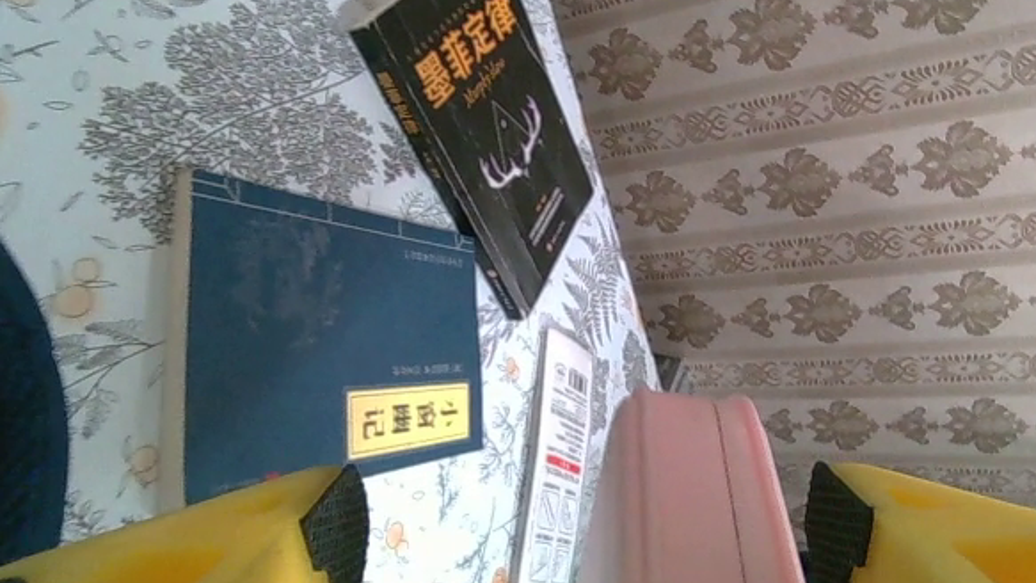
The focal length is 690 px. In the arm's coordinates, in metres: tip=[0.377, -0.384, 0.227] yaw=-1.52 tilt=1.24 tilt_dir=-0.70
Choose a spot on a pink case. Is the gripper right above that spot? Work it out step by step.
Pink case: pixel (702, 548)
Where the gripper would land: (34, 491)
Gap right in the image ≈ 0.022 m
Gap up in the image ≈ -0.008 m
Image right, in the arm's axes = (cos(yaw), sin(yaw)) = (cos(-1.52), sin(-1.52)) = (0.051, -0.999)
Image up, in the arm's axes = (-sin(yaw), cos(yaw)) = (0.999, 0.051)
Move = gap right × image right + gap up × image up = 0.022 × (0.051, -0.999) + (-0.008) × (0.999, 0.051) = (-0.007, -0.022) m
Target = tip + move = (0.377, -0.384) + (-0.007, -0.022) = (0.370, -0.406) m
Length of the move = √((-0.007)² + (-0.022)²) = 0.023 m
Lined up (within 0.02 m)? 0.023 ≥ 0.02, so no
